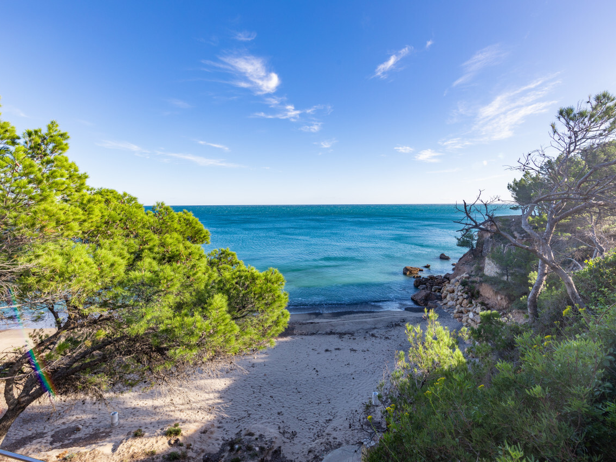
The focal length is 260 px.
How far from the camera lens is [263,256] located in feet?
115

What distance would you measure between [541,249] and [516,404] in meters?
5.03

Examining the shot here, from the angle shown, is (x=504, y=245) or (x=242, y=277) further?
(x=504, y=245)

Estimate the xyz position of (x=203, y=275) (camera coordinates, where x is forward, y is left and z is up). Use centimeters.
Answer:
(571, 222, -97)

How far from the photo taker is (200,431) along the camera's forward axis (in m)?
7.87

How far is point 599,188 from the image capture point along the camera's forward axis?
4020 mm

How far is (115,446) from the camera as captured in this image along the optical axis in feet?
23.4

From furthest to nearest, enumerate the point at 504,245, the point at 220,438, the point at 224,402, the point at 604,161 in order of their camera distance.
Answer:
the point at 504,245 → the point at 224,402 → the point at 220,438 → the point at 604,161

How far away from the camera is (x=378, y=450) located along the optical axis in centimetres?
419

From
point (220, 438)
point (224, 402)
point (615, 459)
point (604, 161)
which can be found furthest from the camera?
point (224, 402)

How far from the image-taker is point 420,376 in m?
6.31

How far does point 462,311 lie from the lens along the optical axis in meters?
16.7

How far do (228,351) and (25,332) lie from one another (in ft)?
56.5

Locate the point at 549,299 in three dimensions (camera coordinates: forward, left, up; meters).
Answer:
(5.93, -5.89, -1.67)

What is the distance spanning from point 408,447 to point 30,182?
7361 millimetres

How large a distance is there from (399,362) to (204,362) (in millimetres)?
4769

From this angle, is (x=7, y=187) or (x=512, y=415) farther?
(x=7, y=187)

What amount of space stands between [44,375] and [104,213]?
3.30m

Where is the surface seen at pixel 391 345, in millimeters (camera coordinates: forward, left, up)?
(13355, -4455, -6088)

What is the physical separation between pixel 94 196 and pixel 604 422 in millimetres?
8210

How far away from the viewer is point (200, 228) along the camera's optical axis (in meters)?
7.22

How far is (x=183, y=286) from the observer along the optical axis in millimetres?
5563

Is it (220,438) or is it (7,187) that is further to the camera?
(220,438)
